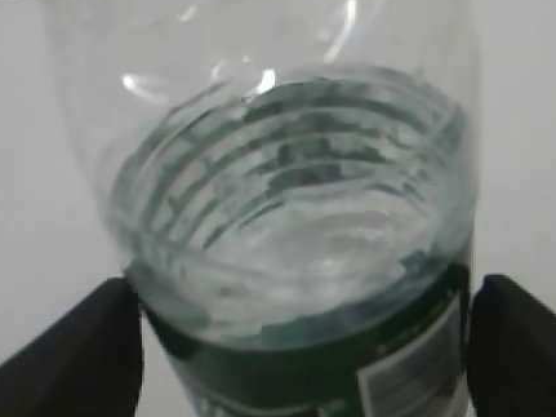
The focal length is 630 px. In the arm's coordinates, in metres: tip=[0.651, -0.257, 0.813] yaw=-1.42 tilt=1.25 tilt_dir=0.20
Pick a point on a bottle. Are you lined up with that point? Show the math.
Bottle: at (265, 47)
Spot straight below the gripper: (328, 413)
Gap right in the picture ≈ -0.023 m
Gap up in the picture ≈ 0.189 m
Picture right, in the arm's axes = (cos(yaw), sin(yaw)) = (cos(-1.42), sin(-1.42)) = (0.150, -0.989)
Picture up, in the arm's axes = (-sin(yaw), cos(yaw)) = (0.989, 0.150)
Move = gap right × picture right + gap up × picture up = -0.023 × (0.150, -0.989) + 0.189 × (0.989, 0.150) = (0.183, 0.051) m
Goal = tip + move = (0.651, -0.257) + (0.183, 0.051) = (0.834, -0.206) m
Distance to move = √(0.183² + 0.051²) = 0.190 m
Lined up (within 0.02 m)? 0.190 ≥ 0.02, so no
